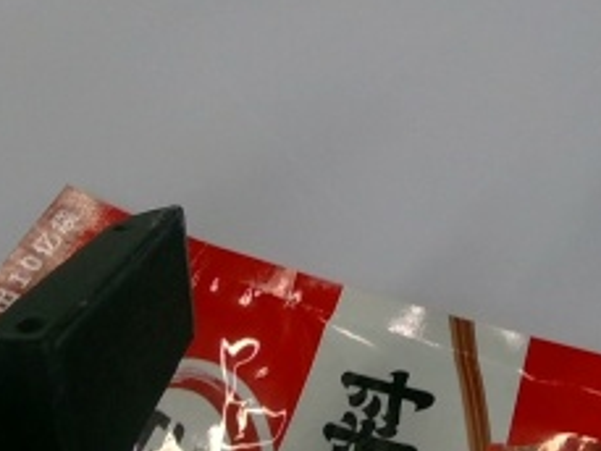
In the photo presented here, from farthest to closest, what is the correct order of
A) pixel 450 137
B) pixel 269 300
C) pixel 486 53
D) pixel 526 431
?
pixel 486 53 > pixel 450 137 > pixel 269 300 > pixel 526 431

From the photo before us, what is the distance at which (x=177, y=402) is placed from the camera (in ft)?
0.554

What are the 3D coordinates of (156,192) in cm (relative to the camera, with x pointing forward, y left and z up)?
(21.9, 5.3, 1.2)

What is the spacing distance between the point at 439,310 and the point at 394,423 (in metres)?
0.040

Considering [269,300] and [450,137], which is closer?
[269,300]

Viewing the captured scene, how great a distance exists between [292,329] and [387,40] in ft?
0.460

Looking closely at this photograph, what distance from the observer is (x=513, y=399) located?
14.5 centimetres

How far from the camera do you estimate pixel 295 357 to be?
170 mm

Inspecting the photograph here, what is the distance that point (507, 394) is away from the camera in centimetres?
14.6

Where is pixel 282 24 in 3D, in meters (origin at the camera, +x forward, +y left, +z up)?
(0.263, 0.008, 0.093)

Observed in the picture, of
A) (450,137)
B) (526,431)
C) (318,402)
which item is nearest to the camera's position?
(526,431)

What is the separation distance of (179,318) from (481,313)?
0.108 m

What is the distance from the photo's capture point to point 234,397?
0.167 metres

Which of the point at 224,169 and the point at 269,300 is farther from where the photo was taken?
the point at 224,169

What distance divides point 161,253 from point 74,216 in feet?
0.407

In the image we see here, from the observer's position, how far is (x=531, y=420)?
0.141 metres

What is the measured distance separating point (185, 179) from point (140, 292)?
5.62 inches

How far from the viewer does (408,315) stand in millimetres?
169

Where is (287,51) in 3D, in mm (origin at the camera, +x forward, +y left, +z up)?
(253, 5, 78)

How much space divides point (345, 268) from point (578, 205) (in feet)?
0.273

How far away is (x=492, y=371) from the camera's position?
0.498 feet

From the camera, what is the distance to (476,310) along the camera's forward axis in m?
0.173

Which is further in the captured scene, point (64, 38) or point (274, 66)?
point (64, 38)
